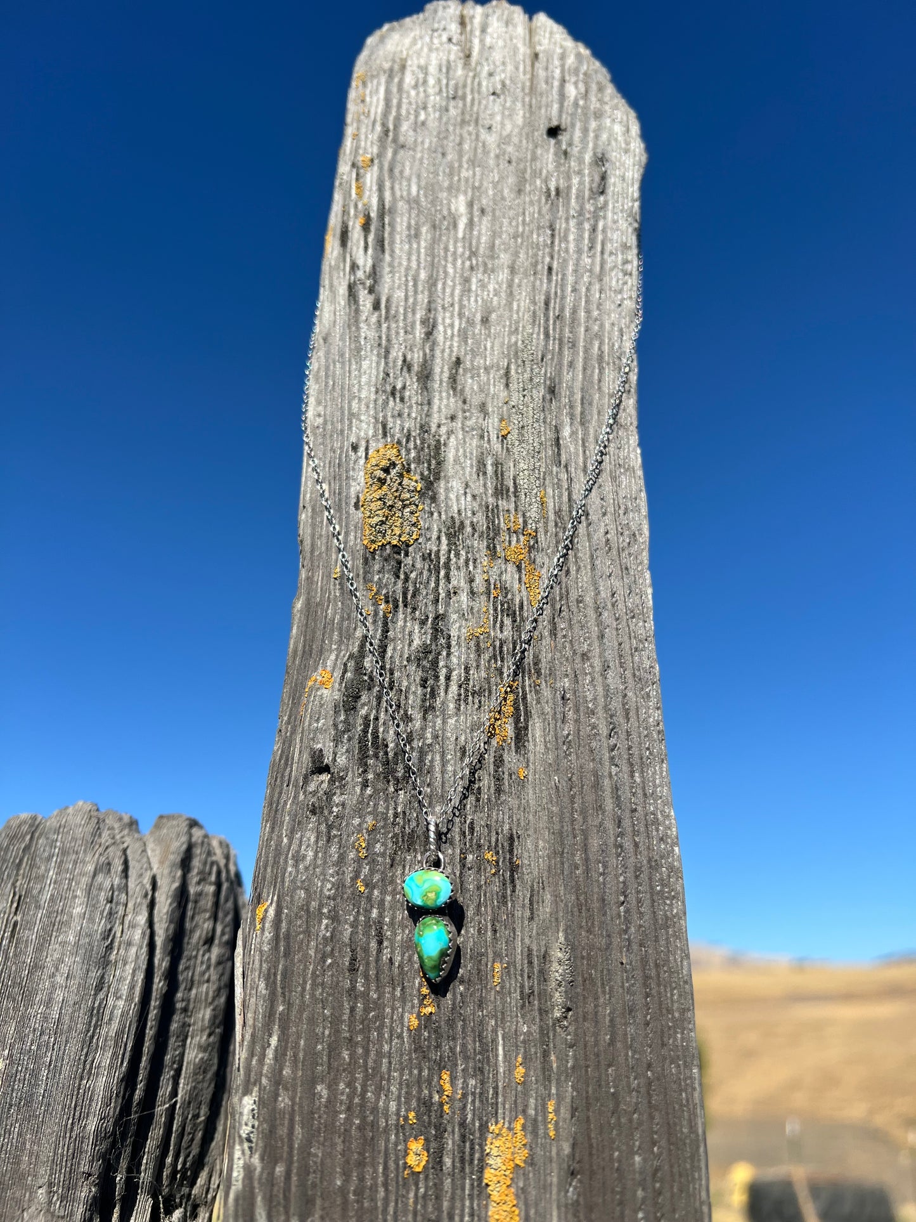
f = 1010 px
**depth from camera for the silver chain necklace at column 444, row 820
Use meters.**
It's roughly 0.279 meters from the lens.

